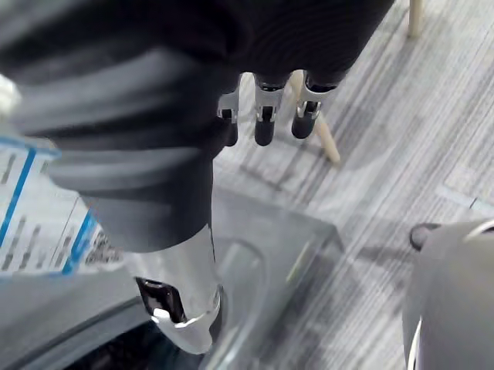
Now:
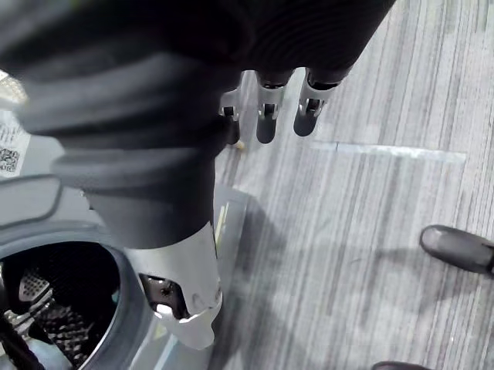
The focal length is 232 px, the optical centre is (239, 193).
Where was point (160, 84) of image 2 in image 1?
on the gripper
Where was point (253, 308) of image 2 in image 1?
[299, 348]
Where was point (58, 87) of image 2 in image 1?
on the gripper
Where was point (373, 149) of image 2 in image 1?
out of view
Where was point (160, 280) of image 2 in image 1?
on the gripper
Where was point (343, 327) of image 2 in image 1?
out of view
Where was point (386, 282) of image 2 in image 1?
out of view
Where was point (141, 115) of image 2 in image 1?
on the gripper
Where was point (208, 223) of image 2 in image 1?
on the gripper
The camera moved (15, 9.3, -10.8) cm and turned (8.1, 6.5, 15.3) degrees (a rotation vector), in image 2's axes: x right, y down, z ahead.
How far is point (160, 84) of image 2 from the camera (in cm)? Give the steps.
In image 1: it moves with the camera, so can't triangulate
Depth by eye ~ 4.4 cm
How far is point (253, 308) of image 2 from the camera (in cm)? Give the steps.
In image 1: (299, 348)
Lens distortion: small
Without the rotation = (299, 348) rotated by (-8.1, -6.5, -15.3) degrees = (322, 373)
Shift in x = 322 - 253 = 69 px
Pixels from centre = 322 - 239 = 83 px
Depth = (focal length * move right - pixels from centre * move ahead) / shift = (232 * 15 - 83 * (-10.8)) / 69 = (3480 - (-896.4)) / 69 = 4376.4 / 69 = 63.4 cm
